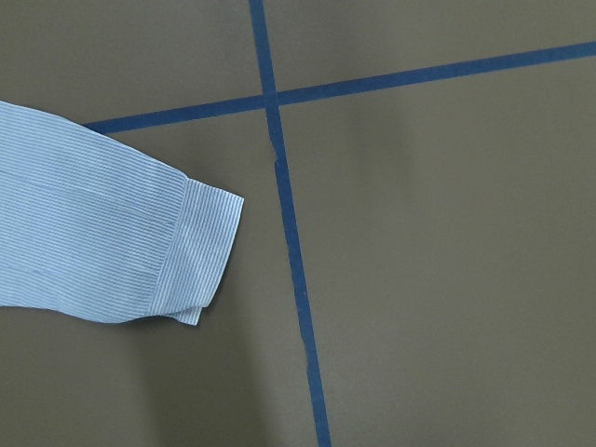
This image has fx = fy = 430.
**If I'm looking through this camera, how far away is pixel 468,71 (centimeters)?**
31

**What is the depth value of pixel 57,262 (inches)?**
13

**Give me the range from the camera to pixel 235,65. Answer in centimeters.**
32

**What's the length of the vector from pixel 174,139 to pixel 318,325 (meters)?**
0.18

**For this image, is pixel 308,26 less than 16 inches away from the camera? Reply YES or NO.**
YES

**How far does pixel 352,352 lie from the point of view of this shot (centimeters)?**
33

